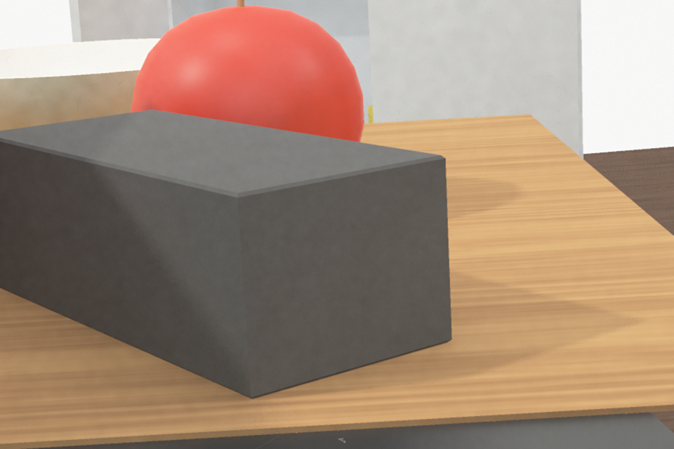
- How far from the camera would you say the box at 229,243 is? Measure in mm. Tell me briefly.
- The depth is 303 mm.
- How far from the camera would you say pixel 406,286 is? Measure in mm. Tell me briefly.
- The depth is 329 mm.
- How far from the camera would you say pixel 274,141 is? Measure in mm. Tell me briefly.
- The depth is 364 mm.
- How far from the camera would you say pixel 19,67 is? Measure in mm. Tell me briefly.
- The depth is 723 mm.
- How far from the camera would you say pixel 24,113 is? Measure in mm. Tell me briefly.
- The depth is 585 mm.
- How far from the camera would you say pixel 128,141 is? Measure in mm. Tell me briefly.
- The depth is 377 mm.
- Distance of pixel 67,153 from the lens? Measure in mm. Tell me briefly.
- Approximately 363 mm.
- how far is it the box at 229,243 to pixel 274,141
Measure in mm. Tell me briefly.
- About 67 mm.
